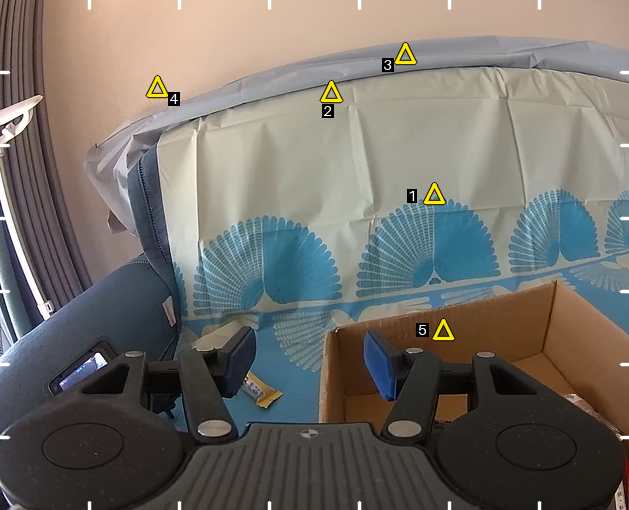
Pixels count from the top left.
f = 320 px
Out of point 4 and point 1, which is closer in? point 1
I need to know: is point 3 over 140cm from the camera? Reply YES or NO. NO
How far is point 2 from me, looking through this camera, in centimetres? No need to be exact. ~54cm
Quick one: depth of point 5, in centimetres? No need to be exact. ~31cm
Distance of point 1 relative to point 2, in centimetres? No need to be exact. ~26cm
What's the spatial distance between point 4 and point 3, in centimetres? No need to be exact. ~60cm
